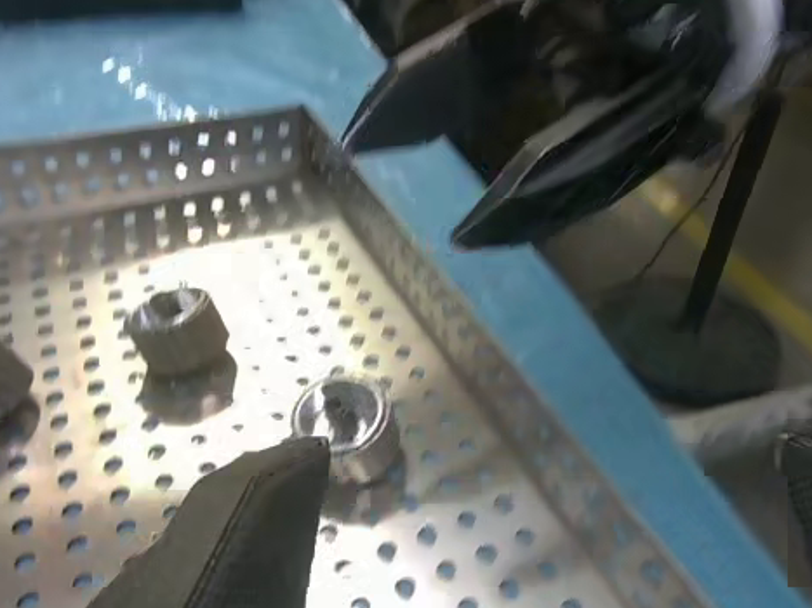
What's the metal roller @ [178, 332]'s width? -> 34 mm.
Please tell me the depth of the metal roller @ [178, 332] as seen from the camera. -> 255 mm.
